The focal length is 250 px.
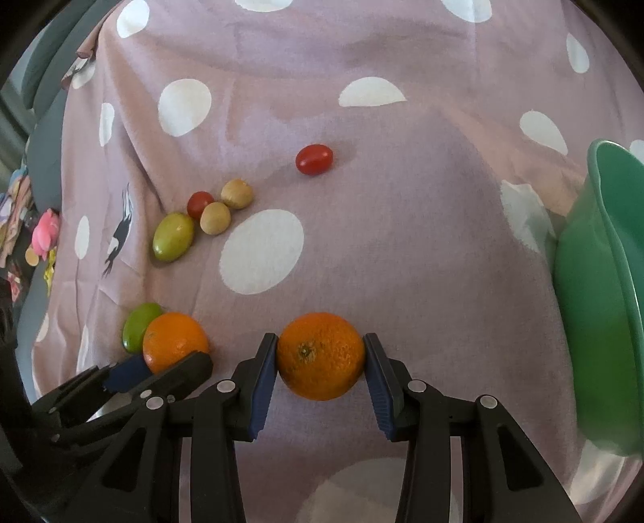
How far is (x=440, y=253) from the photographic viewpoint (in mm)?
133

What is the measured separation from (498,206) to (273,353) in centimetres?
13.8

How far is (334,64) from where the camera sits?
184 mm

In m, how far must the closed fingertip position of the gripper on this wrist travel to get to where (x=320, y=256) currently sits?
0.056

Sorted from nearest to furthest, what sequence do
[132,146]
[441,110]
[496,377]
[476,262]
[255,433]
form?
[255,433] < [496,377] < [476,262] < [441,110] < [132,146]

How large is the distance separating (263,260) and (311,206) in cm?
5.3

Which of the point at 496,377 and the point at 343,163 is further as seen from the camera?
the point at 343,163

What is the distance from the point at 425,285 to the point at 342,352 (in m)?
0.065

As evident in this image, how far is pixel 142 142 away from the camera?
0.587 ft

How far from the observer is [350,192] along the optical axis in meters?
0.174

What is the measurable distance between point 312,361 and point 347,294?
56 millimetres

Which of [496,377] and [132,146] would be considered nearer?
[496,377]

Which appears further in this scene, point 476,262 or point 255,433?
point 476,262

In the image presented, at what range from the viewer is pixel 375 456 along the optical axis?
0.303 feet

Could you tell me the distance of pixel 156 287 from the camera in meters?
0.180

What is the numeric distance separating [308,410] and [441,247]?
0.386ft

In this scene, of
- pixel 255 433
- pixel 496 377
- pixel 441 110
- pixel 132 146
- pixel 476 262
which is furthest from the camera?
pixel 132 146

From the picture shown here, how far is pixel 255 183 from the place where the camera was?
0.204 meters

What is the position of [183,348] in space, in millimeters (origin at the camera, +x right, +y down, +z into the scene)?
(-78, 42, 122)

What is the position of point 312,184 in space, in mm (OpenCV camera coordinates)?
(-6, -72, 188)

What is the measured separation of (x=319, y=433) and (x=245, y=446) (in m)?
0.045

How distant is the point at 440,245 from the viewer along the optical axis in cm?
13.5

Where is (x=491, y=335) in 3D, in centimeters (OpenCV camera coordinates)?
(8.6, 3.1, 10.1)

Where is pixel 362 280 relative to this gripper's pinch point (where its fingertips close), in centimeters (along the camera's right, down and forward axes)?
(2.3, -3.3, 1.3)

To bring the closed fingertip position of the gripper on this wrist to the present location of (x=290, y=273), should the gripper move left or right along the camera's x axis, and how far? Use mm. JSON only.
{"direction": "left", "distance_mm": 21}

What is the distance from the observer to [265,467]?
0.102 meters

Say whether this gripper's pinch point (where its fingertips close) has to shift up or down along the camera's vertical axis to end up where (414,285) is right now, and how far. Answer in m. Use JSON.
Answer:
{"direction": "up", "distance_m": 0.031}
